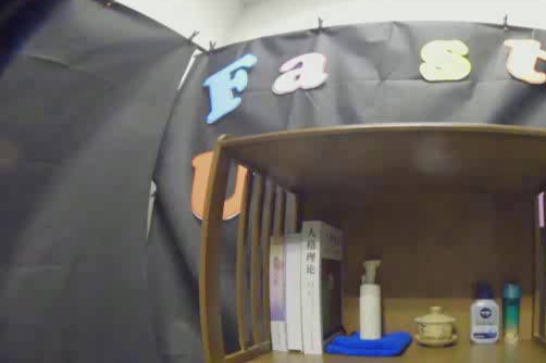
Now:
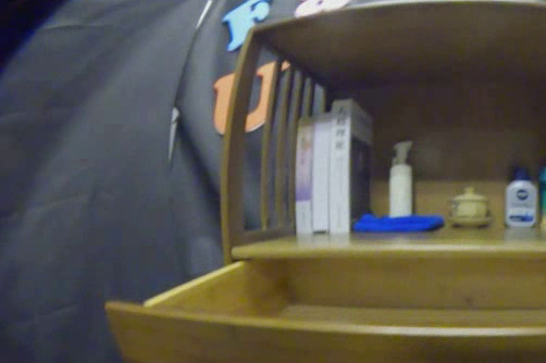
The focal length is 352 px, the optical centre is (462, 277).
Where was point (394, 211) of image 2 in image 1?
[364, 331]
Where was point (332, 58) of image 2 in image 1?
[301, 171]
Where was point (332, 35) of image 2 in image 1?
[298, 153]
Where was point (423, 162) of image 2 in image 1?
[391, 277]
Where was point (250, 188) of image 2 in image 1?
[227, 281]
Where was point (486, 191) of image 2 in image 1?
[452, 310]
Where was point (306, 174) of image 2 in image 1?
[279, 294]
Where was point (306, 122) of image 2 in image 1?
[277, 240]
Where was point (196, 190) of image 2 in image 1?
[173, 271]
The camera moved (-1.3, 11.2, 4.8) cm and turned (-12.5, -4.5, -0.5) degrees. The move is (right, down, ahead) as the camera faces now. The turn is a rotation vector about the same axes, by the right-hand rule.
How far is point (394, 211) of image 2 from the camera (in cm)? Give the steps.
Same point in image 1: (364, 331)
Lens distortion: too large to triangulate
Depth: about 67.5 cm
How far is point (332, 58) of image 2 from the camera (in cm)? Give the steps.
Same point in image 1: (301, 171)
Lens distortion: too large to triangulate
Depth: about 48.1 cm
